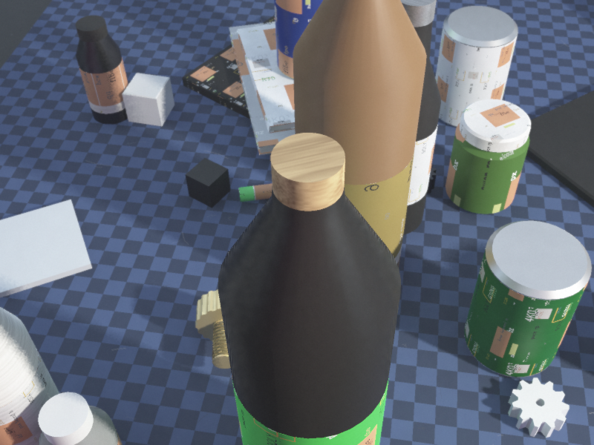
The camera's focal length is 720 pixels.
Estimate the distance between the camera and the jar located at [488, 156]. No need to be exact. Reply in plain English. Roughly 63 cm.
Which has the larger depth value, the can located at [525, 297] or the bottle located at [309, 308]? Reply in plain English. The can.
How far is it from the bottle located at [309, 308] over to the can located at [525, 297]? No need to be exact. Reply in plain English. approx 24 cm
